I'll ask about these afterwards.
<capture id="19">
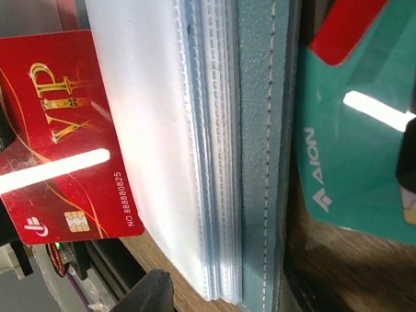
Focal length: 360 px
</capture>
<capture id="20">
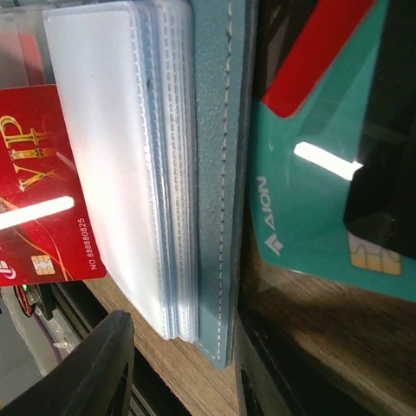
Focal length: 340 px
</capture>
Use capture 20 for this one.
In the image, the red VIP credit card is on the left.
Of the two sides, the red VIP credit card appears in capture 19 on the left.
